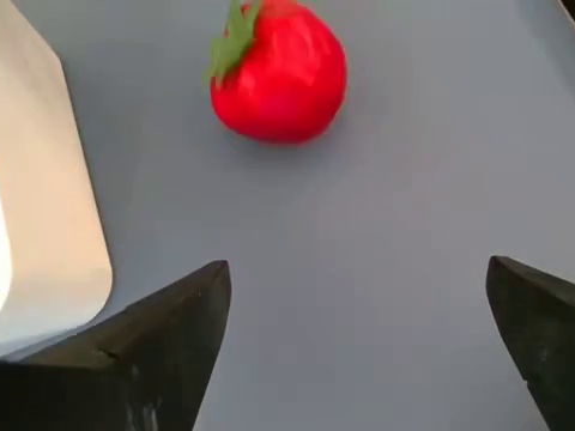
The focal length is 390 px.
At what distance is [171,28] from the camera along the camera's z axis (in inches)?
9.81

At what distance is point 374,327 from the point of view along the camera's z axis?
7.67 inches

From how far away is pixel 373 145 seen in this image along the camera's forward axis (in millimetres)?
218

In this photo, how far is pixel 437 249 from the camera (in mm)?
201

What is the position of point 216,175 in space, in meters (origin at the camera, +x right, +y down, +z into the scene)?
(-0.040, -0.023, 0.223)

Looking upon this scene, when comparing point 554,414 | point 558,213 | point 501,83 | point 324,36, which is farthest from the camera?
point 501,83

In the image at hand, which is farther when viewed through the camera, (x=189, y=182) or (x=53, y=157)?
(x=189, y=182)

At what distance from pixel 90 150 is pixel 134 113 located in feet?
0.109

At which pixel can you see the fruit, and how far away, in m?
[280,73], 0.169 m

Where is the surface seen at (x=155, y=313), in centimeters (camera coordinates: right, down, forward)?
(-2.5, 1.8, 7.5)

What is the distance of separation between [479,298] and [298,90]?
13.7 cm

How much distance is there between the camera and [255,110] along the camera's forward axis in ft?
0.577

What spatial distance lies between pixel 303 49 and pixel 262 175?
0.074 m

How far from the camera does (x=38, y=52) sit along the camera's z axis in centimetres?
21.7

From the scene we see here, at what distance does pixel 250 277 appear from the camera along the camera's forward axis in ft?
0.680

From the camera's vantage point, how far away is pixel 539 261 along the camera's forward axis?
19.3 cm

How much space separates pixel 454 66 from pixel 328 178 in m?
0.104

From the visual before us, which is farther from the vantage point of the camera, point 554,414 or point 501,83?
point 501,83
